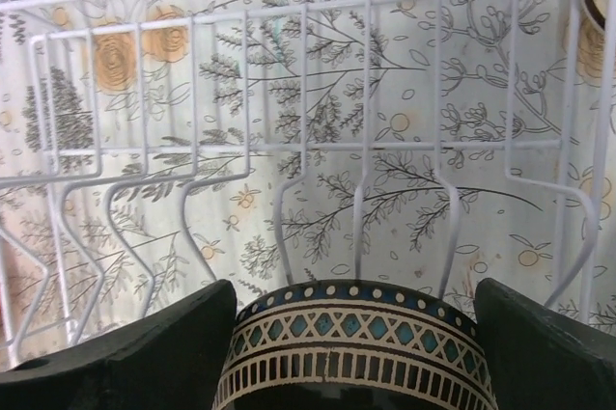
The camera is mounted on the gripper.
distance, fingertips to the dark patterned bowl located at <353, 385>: 4.7 centimeters
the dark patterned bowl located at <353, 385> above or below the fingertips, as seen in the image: below
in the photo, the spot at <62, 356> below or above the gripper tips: below
